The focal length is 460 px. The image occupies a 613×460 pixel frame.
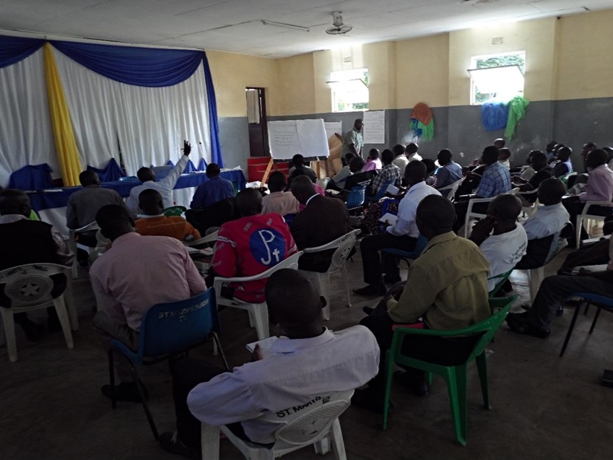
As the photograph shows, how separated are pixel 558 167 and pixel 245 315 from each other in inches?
194

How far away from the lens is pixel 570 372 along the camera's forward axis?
2747mm

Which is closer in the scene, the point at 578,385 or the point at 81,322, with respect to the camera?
the point at 578,385

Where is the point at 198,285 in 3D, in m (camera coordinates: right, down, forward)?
(-0.57, 0.29, 2.45)

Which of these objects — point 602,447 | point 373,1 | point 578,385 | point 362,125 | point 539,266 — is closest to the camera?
point 602,447

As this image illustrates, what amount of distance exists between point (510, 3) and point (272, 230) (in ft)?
20.1

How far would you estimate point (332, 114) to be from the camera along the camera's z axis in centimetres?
1112

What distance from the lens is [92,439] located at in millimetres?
2358

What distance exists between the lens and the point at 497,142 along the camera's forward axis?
7891mm

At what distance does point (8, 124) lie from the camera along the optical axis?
7.13 metres

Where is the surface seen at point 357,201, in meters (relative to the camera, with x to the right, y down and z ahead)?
(0.67, -0.37, 5.98)

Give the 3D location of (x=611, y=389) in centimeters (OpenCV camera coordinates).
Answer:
(171, 90, 256)

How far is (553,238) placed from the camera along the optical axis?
11.0 ft

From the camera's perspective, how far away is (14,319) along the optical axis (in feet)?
11.8

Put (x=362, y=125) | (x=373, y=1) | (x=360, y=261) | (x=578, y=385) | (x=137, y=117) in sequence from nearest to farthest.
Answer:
(x=578, y=385)
(x=360, y=261)
(x=373, y=1)
(x=137, y=117)
(x=362, y=125)

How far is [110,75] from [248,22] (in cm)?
276

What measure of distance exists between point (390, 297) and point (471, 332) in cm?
51

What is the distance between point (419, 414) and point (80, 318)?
301 centimetres

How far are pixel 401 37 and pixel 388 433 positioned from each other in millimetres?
9005

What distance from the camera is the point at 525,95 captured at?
837cm

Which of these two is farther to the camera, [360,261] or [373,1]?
[373,1]

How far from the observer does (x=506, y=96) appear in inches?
341

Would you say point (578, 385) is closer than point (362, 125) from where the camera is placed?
Yes
